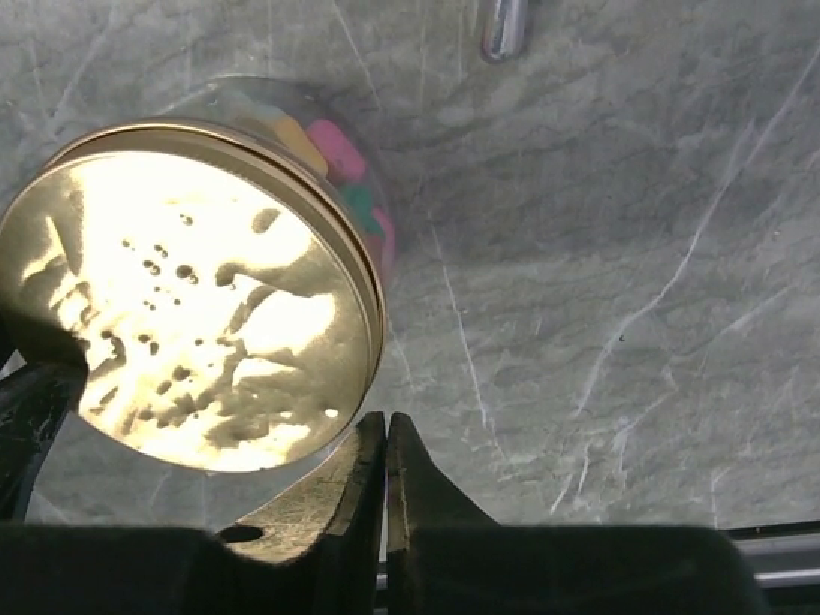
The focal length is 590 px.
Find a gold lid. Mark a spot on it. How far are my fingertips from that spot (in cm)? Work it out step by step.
Where the fingertips would meet: pixel (384, 429), depth: about 14.9 cm
Gold lid: pixel (166, 258), depth: about 11.5 cm
Ahead = object depth - fingertip depth = 11.5 - 14.9 = -3.4 cm
Right of the fingertips: about -4.1 cm
Down from the fingertips: about -3.8 cm
Total distance = sqrt(ahead^2 + right^2 + down^2) = sqrt((-3.4)^2 + (-4.1)^2 + (-3.8)^2) = 6.5 cm
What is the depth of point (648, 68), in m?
0.153
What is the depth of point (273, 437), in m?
0.140
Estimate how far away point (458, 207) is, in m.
0.178
